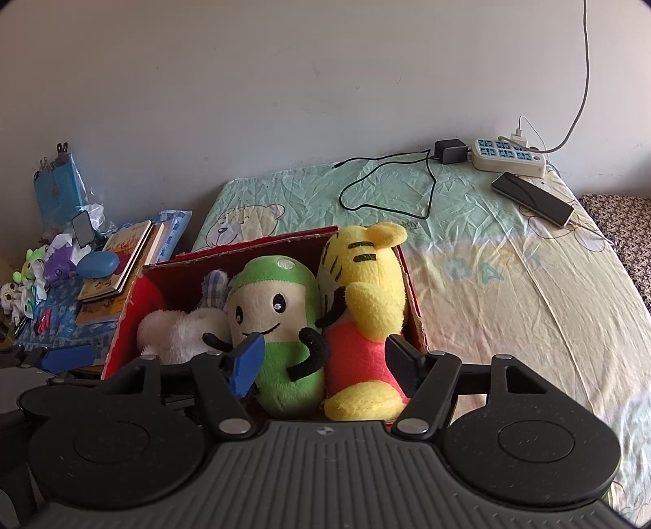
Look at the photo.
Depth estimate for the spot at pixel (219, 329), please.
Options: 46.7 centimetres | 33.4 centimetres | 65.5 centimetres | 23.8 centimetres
23.8 centimetres
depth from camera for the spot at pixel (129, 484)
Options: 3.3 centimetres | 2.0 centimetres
3.3 centimetres
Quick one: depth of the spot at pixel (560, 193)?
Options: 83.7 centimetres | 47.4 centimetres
47.4 centimetres
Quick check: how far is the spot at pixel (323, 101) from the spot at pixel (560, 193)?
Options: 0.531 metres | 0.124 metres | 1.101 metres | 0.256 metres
0.531 metres
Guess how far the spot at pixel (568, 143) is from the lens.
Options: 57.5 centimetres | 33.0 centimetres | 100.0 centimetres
57.5 centimetres
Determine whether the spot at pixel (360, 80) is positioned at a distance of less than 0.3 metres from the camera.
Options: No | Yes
No
